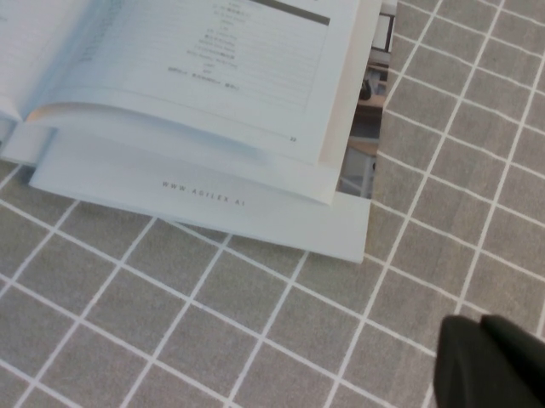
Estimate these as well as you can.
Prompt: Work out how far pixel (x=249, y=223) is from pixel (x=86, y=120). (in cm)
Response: 12.2 centimeters or so.

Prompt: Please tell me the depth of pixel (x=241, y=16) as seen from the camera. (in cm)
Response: Around 34.2 centimeters.

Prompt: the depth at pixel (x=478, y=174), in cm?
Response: I'd estimate 36.7 centimeters.

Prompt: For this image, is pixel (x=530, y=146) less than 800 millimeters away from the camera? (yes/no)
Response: Yes.

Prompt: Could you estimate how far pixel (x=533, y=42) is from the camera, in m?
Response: Roughly 0.434 meters.

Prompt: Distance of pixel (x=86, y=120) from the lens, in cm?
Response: Close to 32.9 centimeters.

